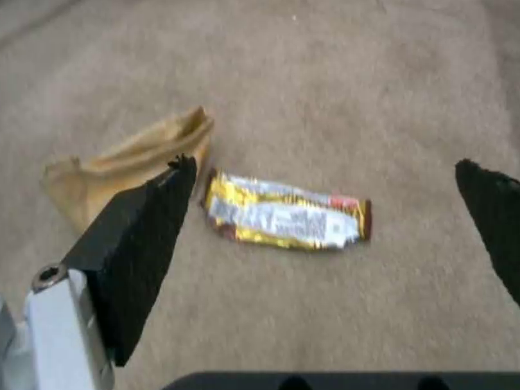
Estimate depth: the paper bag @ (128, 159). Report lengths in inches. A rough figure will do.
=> 15
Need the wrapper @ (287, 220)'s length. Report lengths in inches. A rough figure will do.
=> 8
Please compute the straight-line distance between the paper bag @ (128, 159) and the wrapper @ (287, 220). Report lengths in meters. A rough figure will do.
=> 0.20
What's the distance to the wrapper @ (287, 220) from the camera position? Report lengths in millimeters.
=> 377
